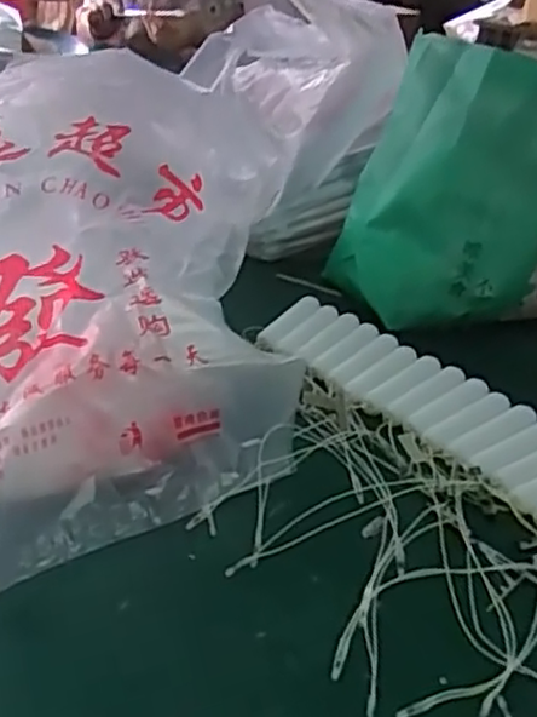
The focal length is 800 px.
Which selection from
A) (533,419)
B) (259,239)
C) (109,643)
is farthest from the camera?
(259,239)

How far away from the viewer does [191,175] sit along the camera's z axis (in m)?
0.52

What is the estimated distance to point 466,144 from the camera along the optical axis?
639mm

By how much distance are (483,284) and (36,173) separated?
15.36 inches

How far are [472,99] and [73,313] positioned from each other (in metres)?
0.35

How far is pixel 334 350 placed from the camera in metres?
0.66

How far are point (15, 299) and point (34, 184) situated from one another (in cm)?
7.2

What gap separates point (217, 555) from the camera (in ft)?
1.57

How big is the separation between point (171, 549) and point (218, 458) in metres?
0.07

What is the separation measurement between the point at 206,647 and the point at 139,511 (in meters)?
0.09

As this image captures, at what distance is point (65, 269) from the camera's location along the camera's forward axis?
1.600ft

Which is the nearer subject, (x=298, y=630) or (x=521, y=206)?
(x=298, y=630)

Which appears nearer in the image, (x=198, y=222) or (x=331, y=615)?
(x=331, y=615)

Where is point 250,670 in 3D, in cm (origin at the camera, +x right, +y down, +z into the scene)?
(-1.1, 15.4, 42.3)

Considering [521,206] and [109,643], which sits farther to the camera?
[521,206]

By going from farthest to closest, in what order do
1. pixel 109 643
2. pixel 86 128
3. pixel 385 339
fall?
pixel 385 339
pixel 86 128
pixel 109 643

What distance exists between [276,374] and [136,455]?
4.03 inches

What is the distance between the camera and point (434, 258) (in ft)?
2.29

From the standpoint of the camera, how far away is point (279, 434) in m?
0.55

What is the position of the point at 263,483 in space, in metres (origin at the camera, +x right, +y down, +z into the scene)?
(-0.006, 0.080, 0.537)

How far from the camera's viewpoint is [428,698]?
0.42 metres

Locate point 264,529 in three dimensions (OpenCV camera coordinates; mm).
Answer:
(-5, 101, 500)

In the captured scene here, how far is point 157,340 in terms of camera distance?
19.32 inches
